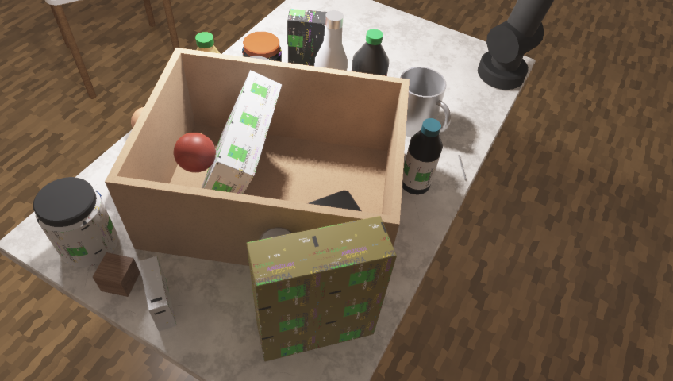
The distance between the camera and the jar at x=75, y=221 comes out to 72.8 cm.
The bottle at x=422, y=158 and the box at x=320, y=285 differ in depth, and the closer of them is the box.
Point x=70, y=258 appears at a camera distance of 78.5 cm.
The actual distance between point x=512, y=264 and point x=421, y=180 is close to 103.3 cm.
In this photo, of point x=579, y=321 and point x=332, y=128, the more distant one is point x=579, y=321.
